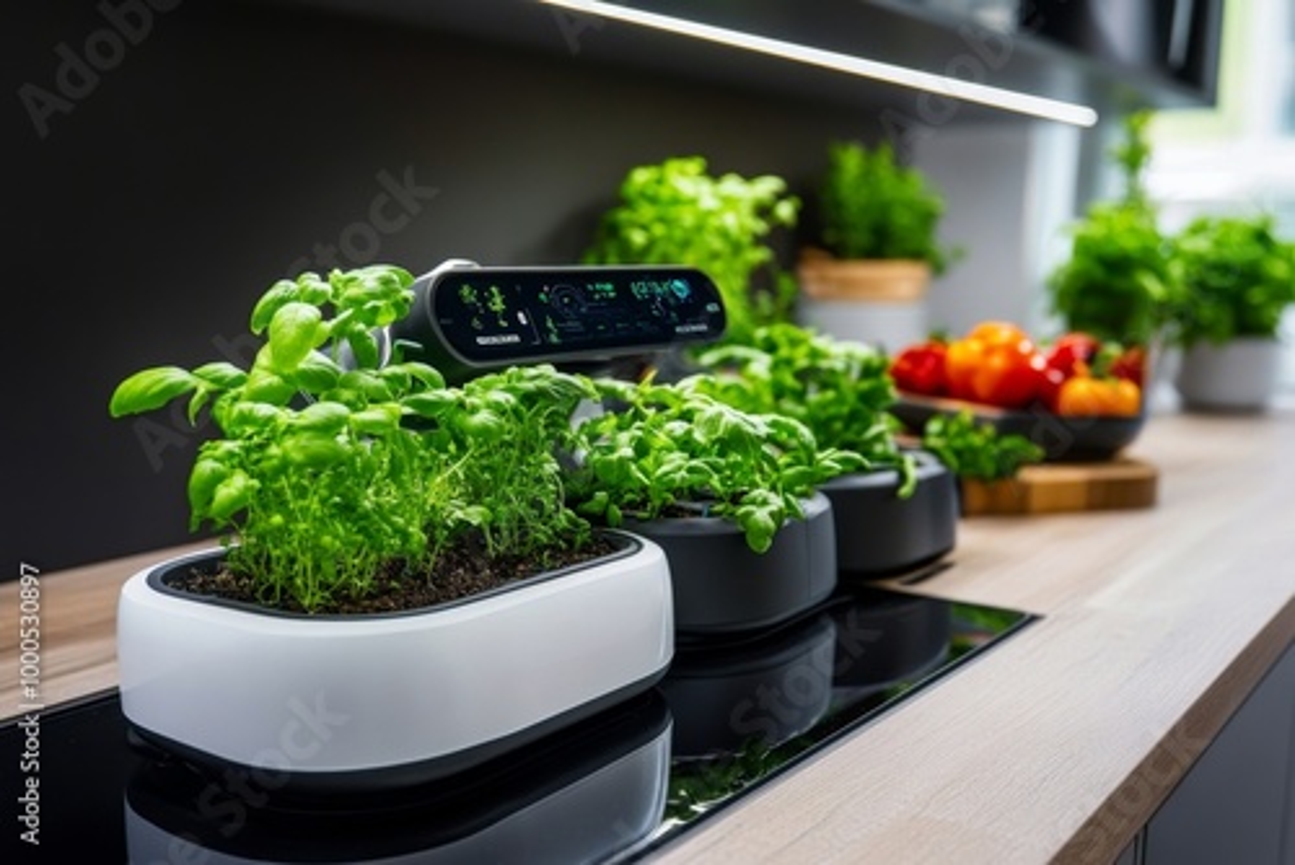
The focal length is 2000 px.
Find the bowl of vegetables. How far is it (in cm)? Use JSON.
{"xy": [1026, 387], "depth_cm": 199.8}
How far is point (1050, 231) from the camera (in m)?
2.748
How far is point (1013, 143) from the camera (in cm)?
265.2
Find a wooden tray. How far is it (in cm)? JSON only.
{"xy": [1065, 488], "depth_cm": 192.2}
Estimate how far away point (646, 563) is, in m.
1.326
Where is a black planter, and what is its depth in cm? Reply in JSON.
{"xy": [742, 571], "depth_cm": 143.2}
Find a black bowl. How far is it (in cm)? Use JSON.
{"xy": [1032, 426], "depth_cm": 197.4}
